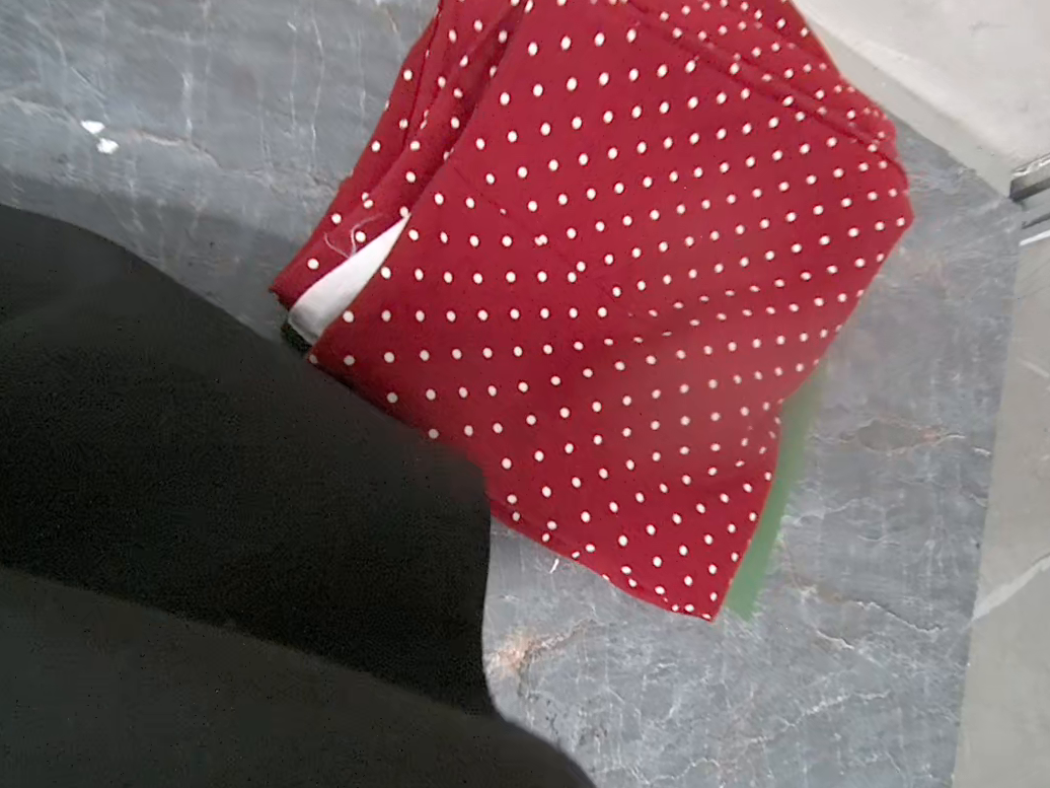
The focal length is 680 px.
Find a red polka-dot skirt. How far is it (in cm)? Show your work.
Position in the image: (592, 256)
Endpoints: (384, 112), (822, 353)
Size in pixels = √((822 − 384)² + (353 − 112)²) = 500 px
Actual size ≈ 19.2 cm
Depth = focal length × actual size ÷ size in pixels = 680 × 19.2 ÷ 500 = 26.1 cm
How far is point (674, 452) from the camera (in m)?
0.26
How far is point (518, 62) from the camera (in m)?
0.24
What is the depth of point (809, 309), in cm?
28.0
